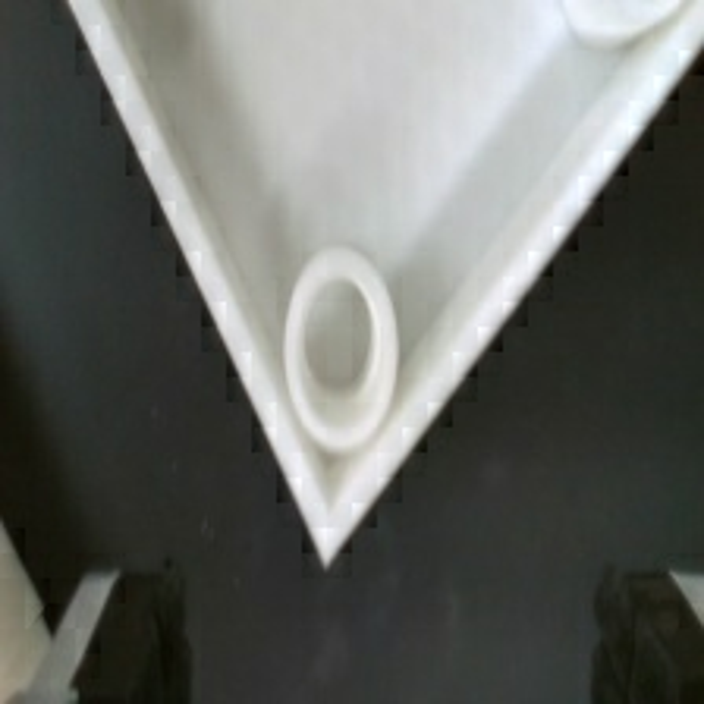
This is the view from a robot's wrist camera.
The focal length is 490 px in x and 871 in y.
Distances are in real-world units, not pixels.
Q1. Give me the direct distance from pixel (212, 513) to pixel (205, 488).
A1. around 0.5 centimeters

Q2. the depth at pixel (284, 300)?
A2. around 16.6 centimeters

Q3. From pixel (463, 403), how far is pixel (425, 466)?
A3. around 1.8 centimeters

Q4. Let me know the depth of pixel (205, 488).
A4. around 16.9 centimeters

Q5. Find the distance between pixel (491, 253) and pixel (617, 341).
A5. around 5.3 centimeters

